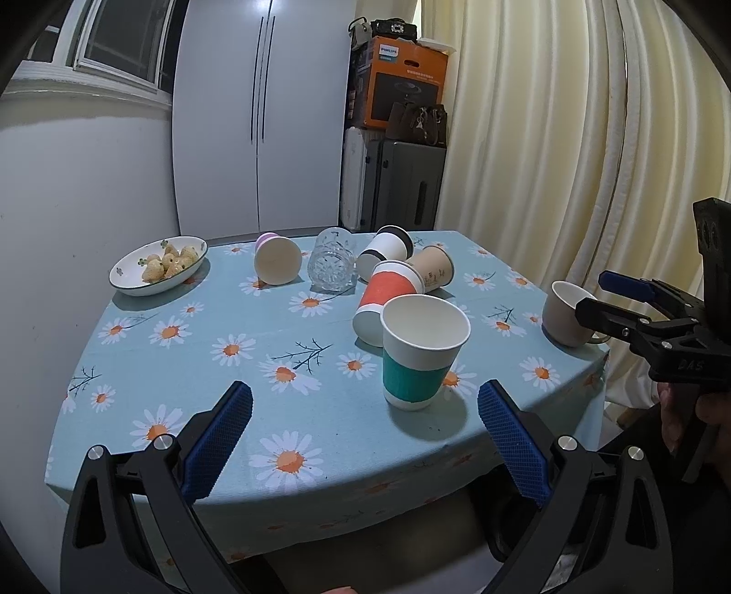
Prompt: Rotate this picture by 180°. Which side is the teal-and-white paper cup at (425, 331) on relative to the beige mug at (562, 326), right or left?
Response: right

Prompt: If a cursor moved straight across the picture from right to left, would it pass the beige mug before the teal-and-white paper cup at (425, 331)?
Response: yes

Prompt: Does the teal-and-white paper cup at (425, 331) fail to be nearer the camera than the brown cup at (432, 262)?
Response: no

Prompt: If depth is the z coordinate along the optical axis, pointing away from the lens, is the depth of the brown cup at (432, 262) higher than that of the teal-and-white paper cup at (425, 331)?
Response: yes

